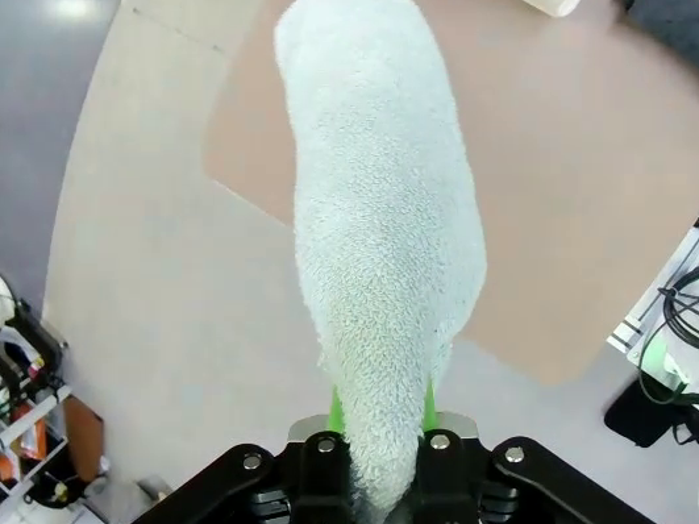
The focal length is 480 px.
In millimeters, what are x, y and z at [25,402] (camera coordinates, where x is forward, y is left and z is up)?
(2037, 1720, -734)

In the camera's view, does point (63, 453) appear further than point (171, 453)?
Yes

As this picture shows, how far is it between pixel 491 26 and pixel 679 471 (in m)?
1.725

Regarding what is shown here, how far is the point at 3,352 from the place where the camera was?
2098 millimetres

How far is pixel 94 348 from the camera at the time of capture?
2.076 metres

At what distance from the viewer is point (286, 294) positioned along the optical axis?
165.8cm

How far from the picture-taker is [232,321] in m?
1.763

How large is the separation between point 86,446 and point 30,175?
1556 mm

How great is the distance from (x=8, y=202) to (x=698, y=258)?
2726mm

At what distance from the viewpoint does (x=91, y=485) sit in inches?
95.92

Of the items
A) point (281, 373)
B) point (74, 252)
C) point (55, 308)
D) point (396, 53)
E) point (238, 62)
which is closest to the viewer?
point (396, 53)

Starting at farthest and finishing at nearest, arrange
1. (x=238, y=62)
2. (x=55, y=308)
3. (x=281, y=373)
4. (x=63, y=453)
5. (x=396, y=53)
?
(x=63, y=453) > (x=55, y=308) > (x=281, y=373) > (x=238, y=62) > (x=396, y=53)

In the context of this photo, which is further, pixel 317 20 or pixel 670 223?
pixel 670 223

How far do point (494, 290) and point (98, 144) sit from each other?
1736mm

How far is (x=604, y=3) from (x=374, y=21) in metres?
0.424

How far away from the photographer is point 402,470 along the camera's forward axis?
0.354ft

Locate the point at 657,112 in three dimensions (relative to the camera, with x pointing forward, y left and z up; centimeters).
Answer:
(44.8, -35.2, 17.3)

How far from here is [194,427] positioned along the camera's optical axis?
203.4 cm

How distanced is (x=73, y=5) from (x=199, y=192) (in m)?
1.061

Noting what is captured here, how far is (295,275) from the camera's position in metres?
1.625

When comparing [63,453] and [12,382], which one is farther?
[63,453]

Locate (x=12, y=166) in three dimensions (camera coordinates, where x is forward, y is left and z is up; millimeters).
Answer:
(1938, 1694, 476)

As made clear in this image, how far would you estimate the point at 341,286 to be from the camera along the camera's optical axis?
0.131m
